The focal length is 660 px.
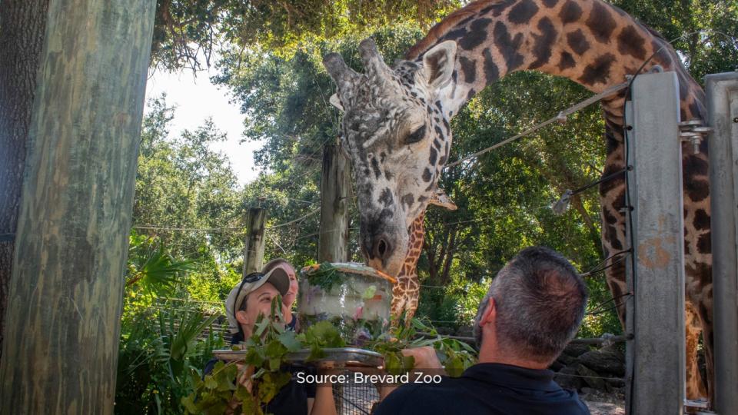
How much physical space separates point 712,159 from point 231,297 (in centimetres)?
248

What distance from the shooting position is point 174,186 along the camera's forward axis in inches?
1230

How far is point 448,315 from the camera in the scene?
17406 mm

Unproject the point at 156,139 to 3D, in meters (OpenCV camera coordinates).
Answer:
(-10.68, -3.42, 33.19)

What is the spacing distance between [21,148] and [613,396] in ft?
35.9

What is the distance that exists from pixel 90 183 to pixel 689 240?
3638 mm

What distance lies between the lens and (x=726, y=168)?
2.57 m

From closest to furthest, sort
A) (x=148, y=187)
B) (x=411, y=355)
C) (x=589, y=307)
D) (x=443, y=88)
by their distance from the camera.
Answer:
1. (x=411, y=355)
2. (x=443, y=88)
3. (x=589, y=307)
4. (x=148, y=187)

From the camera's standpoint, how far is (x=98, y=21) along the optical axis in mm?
2666

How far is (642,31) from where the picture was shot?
15.9 ft

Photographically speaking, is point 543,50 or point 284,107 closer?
point 543,50

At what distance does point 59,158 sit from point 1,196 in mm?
2615

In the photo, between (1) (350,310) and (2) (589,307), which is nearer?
(1) (350,310)

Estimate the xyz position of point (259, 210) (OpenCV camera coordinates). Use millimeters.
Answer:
(-1665, 53, 10039)

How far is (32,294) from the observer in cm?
248

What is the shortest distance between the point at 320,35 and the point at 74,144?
29.5ft

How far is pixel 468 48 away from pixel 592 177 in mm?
10181

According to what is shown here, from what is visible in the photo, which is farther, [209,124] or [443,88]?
[209,124]

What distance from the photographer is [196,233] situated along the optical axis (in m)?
28.1

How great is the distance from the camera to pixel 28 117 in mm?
4992

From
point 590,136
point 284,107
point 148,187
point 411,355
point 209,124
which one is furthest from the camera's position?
point 209,124

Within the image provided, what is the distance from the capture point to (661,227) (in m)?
2.62

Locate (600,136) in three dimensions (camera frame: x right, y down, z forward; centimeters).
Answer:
(447, -137, 1273)
